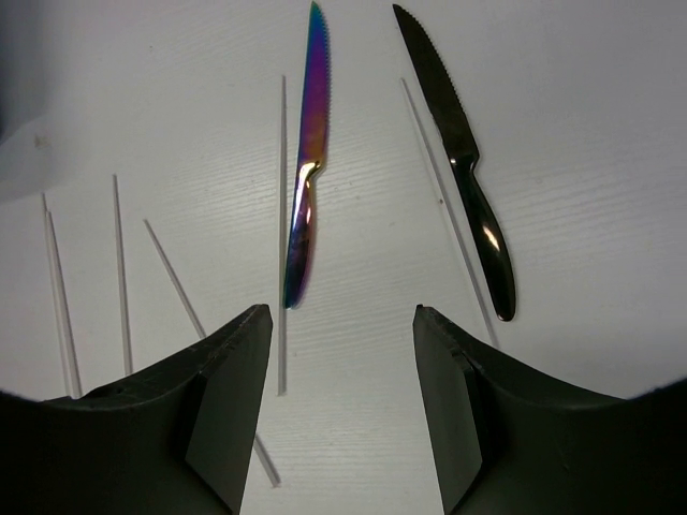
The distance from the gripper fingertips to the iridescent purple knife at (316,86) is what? Around 20.0cm, I'd say.
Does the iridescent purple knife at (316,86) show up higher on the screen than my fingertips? Yes.
